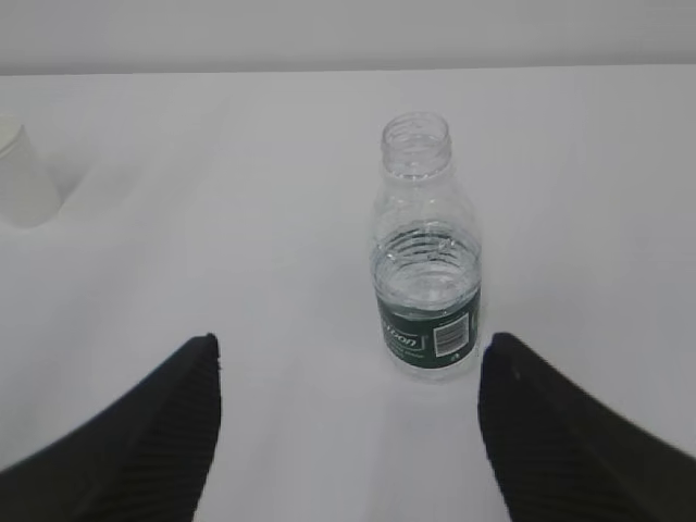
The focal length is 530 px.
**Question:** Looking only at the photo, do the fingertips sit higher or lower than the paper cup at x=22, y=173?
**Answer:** lower

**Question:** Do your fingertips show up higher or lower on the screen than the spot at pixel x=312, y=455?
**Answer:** higher

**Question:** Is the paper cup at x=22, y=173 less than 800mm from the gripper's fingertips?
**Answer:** yes

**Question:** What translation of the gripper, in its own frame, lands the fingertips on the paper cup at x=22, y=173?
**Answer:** left 265mm, down 62mm, forward 342mm

